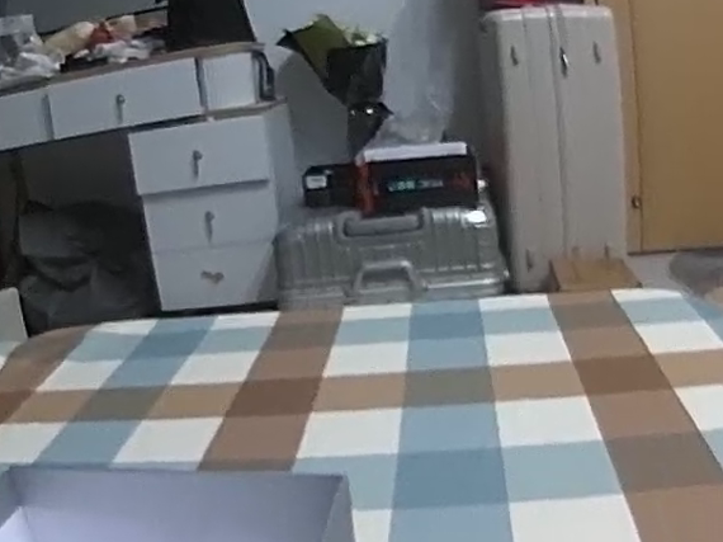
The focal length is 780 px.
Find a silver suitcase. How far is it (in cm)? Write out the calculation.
Pixel: (443, 249)
Opposite edges: (277, 264), (500, 246)
Span in pixels = √((500 - 277)² + (264 - 246)²) = 224 px
True span ≈ 46.8 cm
Distance = focal length × true span / span in pixels = 780 × 46.8 / 224 = 163.0 cm
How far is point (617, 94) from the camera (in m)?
1.651
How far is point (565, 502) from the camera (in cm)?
40.7
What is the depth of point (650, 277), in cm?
208.5
